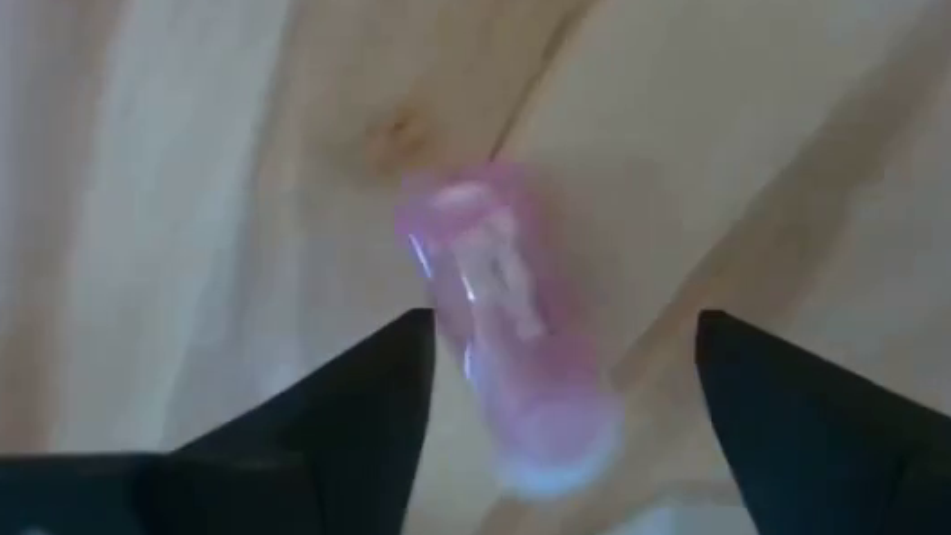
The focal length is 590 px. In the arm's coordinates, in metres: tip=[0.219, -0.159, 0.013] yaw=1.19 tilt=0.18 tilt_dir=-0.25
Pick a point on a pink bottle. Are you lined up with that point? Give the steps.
Pink bottle: at (508, 321)
Spot straight below the gripper: (563, 297)
Error right in the image ≈ -0.011 m
Error up in the image ≈ -0.004 m
Image right, in the arm's axes = (cos(yaw), sin(yaw)) = (cos(1.19), sin(1.19)) = (0.372, 0.928)
Image up, in the arm's axes = (-sin(yaw), cos(yaw)) = (-0.928, 0.372)
Move = error right × image right + error up × image up = -0.011 × (0.372, 0.928) + (-0.004) × (-0.928, 0.372) = (0.000, -0.012) m
Goal = tip + move = (0.219, -0.159) + (0.000, -0.012) = (0.219, -0.171) m
Length of the move = √(0.000² + (-0.012)²) = 0.012 m
Lined up (within 0.02 m)? 0.012 < 0.02, so yes
